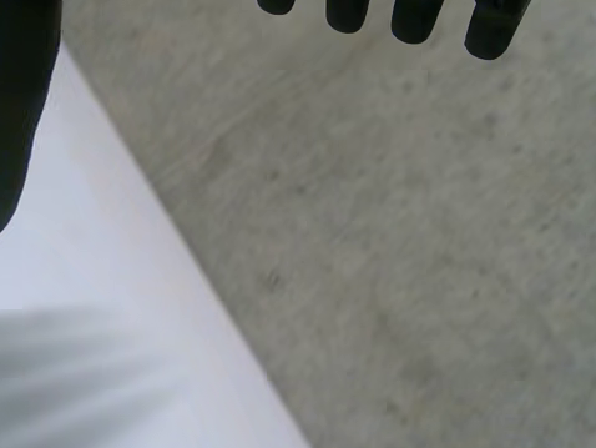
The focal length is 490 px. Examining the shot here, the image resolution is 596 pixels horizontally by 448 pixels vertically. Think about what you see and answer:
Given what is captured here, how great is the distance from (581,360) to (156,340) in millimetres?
456

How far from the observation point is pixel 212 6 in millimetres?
688

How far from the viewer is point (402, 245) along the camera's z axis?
1.993 ft

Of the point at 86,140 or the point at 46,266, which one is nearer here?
the point at 46,266

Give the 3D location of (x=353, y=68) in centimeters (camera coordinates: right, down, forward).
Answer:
(7.2, -20.4, 64.2)

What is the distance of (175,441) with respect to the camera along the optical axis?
0.338m

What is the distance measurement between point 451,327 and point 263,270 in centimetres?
23.4

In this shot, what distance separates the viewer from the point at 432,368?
1.925 feet

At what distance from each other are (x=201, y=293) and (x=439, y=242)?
290 millimetres

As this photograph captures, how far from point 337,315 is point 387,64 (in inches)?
12.77

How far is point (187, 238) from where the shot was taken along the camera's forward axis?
2.146ft

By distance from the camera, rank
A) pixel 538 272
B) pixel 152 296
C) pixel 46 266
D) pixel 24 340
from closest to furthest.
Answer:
1. pixel 24 340
2. pixel 46 266
3. pixel 152 296
4. pixel 538 272

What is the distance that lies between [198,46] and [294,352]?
44.0cm

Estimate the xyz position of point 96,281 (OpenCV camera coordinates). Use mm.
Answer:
(-157, 45, 372)

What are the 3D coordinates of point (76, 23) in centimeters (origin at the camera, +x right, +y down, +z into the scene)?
(-34.5, -31.4, 72.7)

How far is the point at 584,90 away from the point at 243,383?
1.686ft

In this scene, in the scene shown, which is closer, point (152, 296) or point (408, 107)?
point (152, 296)

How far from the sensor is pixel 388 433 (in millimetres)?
587

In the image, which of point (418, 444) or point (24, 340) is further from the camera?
point (418, 444)

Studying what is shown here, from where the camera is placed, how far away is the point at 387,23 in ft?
2.105

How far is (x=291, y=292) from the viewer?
62.4cm

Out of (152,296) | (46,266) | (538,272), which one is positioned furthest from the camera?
(538,272)

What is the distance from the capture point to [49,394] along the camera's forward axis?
25.5 centimetres
